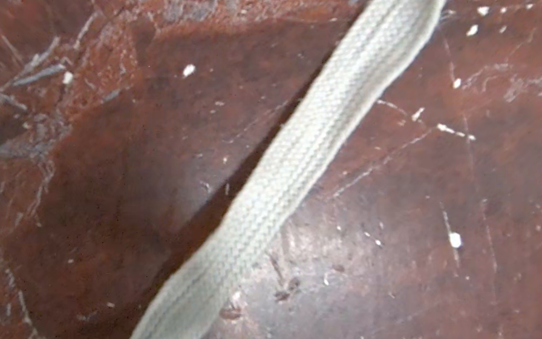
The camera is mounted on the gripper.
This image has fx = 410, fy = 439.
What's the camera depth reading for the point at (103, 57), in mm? 93
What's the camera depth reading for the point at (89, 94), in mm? 93
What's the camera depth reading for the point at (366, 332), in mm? 142
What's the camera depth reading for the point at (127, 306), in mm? 108
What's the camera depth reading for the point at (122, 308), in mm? 107
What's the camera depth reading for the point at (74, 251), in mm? 99
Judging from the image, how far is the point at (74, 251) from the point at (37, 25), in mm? 54
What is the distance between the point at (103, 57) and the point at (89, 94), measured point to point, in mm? 9
